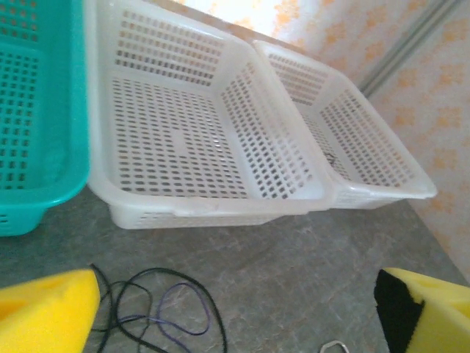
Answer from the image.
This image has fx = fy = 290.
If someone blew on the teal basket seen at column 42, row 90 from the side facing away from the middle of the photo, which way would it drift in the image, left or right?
Right
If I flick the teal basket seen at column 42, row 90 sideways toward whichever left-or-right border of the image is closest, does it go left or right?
Left
